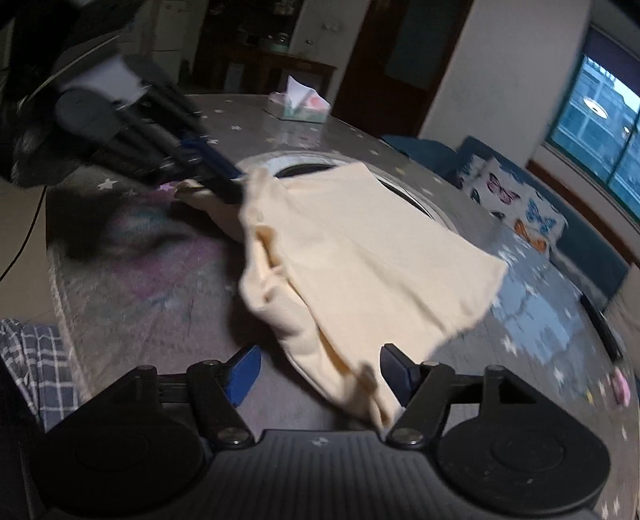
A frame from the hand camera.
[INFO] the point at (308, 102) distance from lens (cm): 58.4
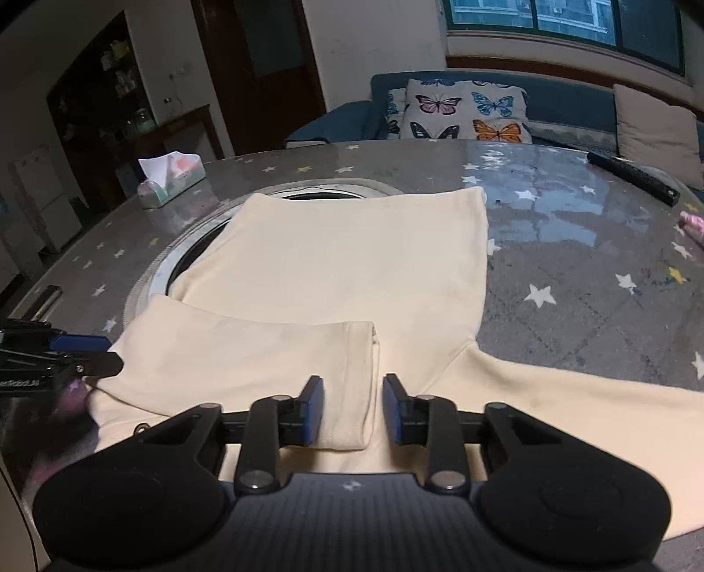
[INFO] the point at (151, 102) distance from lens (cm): 206.8
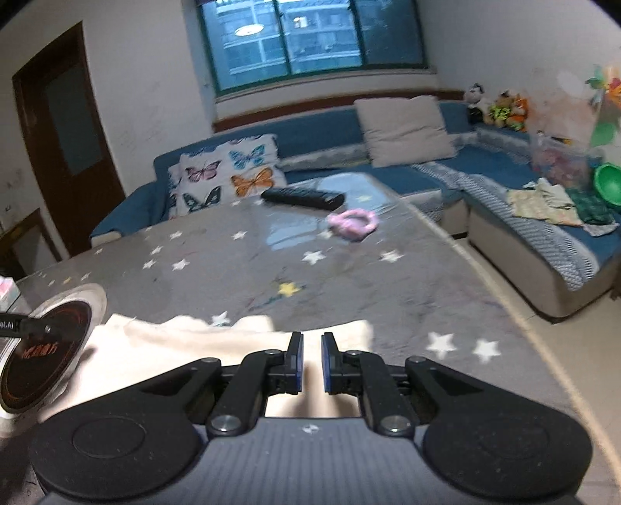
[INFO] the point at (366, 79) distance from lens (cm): 206.1
